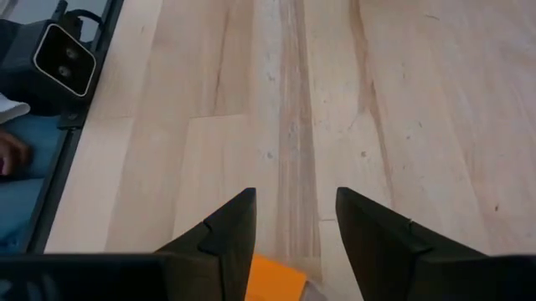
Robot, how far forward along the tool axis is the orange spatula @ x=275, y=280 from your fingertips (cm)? 2.4
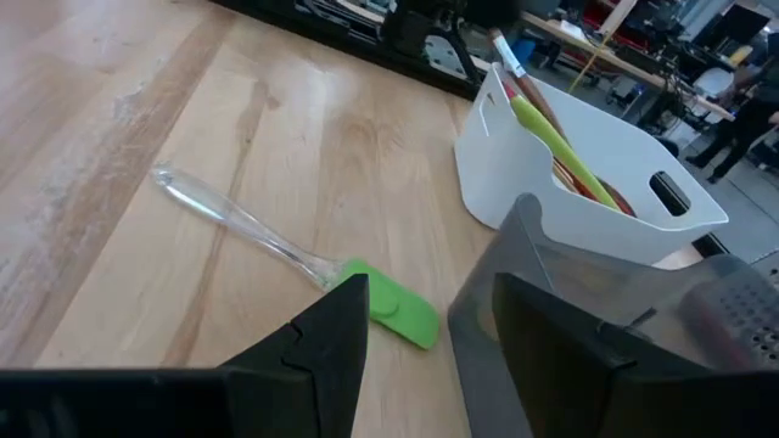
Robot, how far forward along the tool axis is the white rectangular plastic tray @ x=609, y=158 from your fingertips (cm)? 27.8
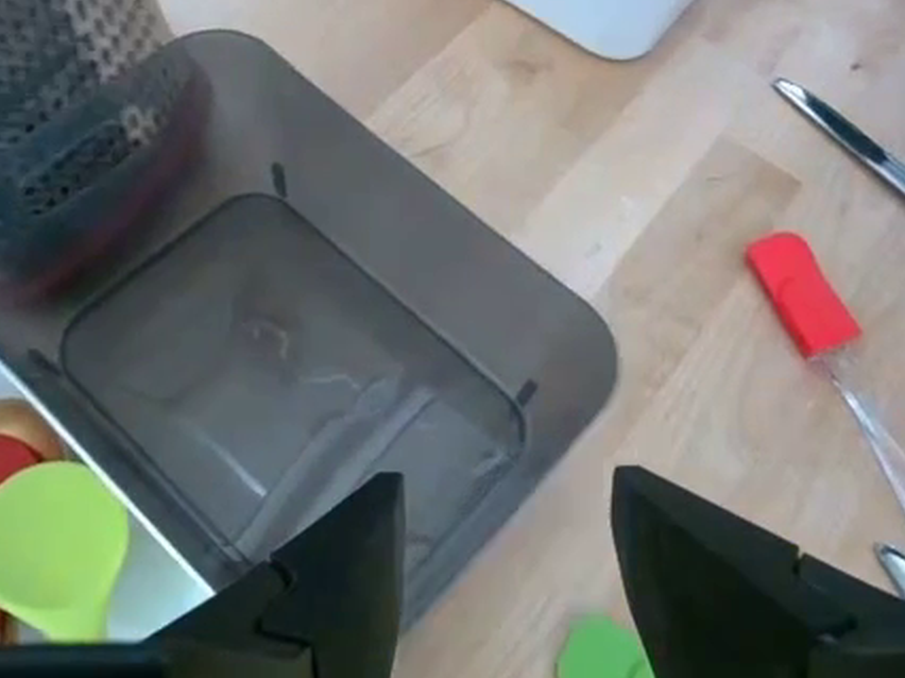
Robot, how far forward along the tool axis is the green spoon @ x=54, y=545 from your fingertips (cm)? 7.0
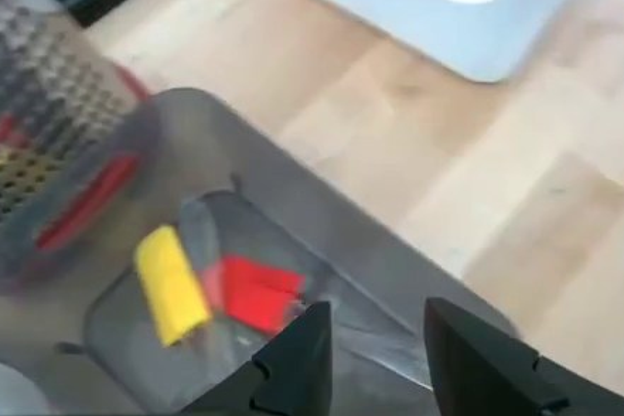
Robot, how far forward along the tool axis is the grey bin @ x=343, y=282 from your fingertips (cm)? 13.2
